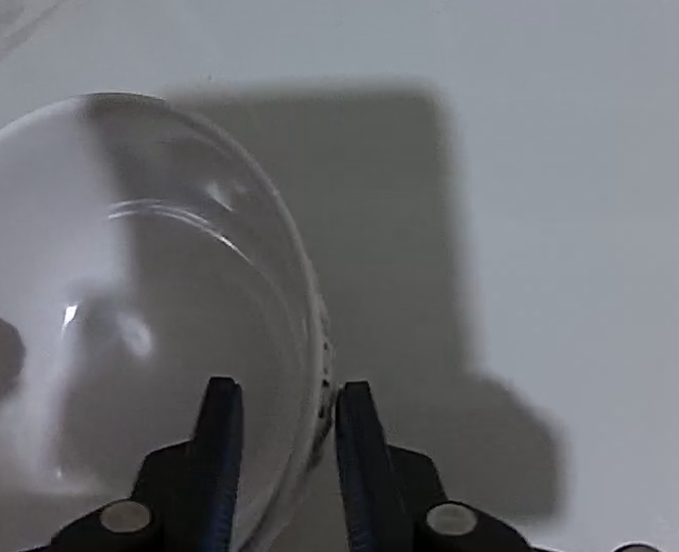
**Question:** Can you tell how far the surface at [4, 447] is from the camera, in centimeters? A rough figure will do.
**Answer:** roughly 15 centimeters

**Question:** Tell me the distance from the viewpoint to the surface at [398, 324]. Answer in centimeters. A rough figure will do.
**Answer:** roughly 16 centimeters

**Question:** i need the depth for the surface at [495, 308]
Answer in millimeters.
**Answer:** roughly 156 millimeters

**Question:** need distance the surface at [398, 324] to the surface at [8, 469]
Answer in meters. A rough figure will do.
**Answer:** roughly 0.11 meters

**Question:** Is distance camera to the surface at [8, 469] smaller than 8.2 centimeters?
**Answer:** no

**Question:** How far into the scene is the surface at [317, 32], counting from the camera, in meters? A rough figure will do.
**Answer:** roughly 0.19 meters

